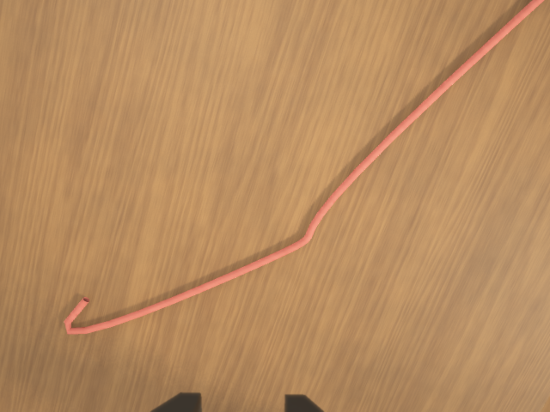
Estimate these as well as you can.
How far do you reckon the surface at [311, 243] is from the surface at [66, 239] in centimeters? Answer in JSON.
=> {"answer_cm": 19.5}
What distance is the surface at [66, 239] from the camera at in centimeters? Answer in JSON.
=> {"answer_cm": 33.0}
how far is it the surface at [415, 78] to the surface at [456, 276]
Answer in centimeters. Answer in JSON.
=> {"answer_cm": 16.2}
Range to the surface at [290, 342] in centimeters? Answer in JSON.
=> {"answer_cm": 35.1}
